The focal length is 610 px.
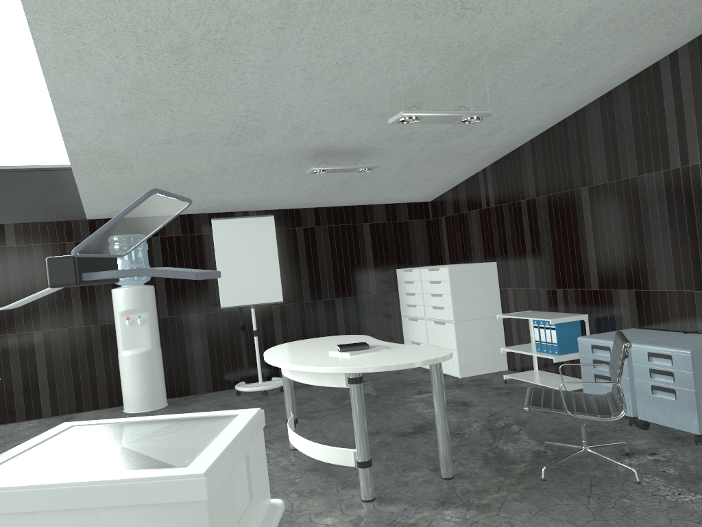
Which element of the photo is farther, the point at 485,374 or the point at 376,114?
the point at 485,374

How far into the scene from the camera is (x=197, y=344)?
21.9ft

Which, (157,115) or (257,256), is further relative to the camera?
(257,256)

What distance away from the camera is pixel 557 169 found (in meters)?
5.48

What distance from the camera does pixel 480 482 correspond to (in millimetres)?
3453

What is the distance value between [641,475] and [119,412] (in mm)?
4853

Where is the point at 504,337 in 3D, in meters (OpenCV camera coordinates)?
(1.65, 0.80, 6.51)

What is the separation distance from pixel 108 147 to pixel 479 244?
4.00 m

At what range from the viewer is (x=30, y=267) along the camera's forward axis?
6.13 m

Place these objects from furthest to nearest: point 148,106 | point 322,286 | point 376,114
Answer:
point 322,286
point 376,114
point 148,106

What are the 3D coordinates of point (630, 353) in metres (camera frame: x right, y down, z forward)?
(1.92, 0.62, 4.18)

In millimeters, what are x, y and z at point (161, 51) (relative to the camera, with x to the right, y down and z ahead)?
(-1037, -1161, 3326)

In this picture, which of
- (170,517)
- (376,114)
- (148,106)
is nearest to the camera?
(170,517)

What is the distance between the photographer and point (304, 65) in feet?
12.2

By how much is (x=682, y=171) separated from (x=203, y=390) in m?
5.07

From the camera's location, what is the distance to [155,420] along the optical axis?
62.8 inches

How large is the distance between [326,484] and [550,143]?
3641 millimetres

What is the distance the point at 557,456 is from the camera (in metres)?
3.75

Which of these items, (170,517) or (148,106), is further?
(148,106)

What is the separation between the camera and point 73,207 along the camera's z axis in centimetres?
629

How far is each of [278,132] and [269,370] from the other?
10.4 feet

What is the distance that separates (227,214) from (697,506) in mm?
5264

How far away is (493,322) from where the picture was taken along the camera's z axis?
21.2ft
